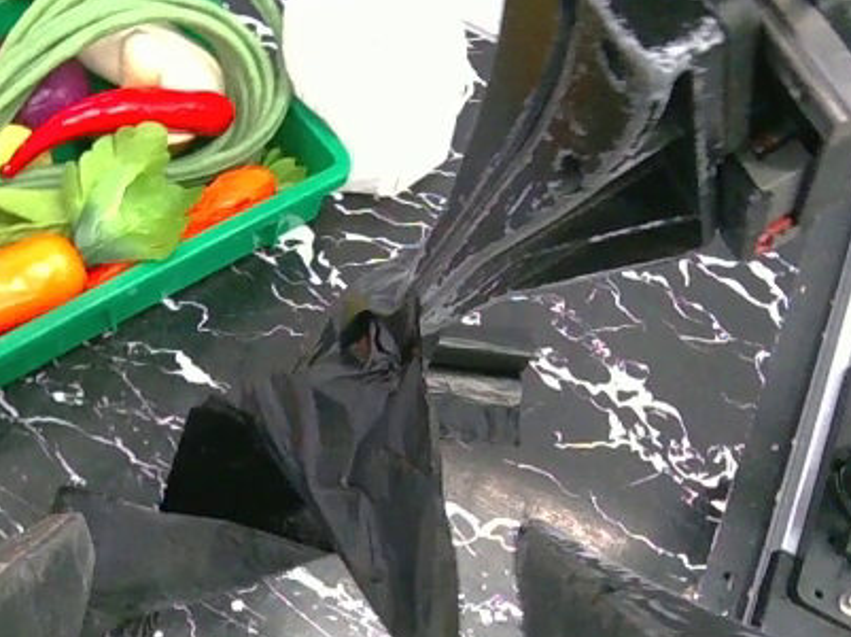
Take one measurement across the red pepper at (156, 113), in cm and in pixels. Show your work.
Physical span ~ 13.7 cm
Edges: (26, 140), (228, 99)
Span in the image = sqrt((228 - 26)**2 + (140 - 99)**2) = 206 px
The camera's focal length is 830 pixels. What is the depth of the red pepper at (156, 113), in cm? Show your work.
Distance = focal length * physical span / span in the image = 830 * 13.7 / 206 = 55.2 cm
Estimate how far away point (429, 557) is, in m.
0.233
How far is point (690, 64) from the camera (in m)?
0.127
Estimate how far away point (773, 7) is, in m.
0.124
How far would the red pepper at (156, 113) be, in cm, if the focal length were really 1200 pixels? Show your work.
Distance = focal length * physical span / span in the image = 1200 * 13.7 / 206 = 79.8 cm
